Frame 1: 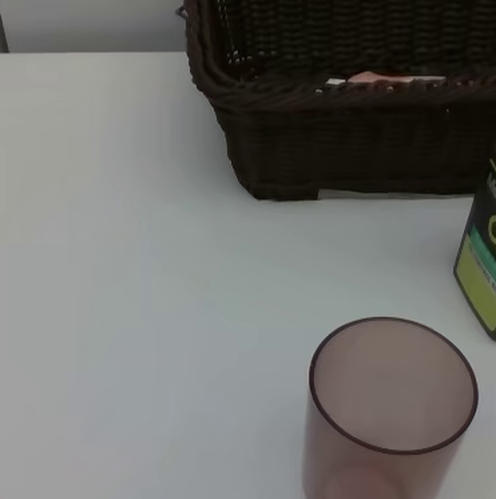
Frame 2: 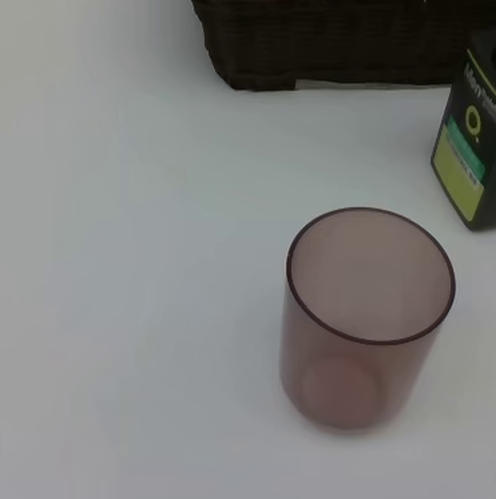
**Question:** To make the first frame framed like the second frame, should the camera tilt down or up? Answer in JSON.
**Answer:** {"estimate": "down"}

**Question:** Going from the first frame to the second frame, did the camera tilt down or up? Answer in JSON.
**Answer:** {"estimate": "down"}

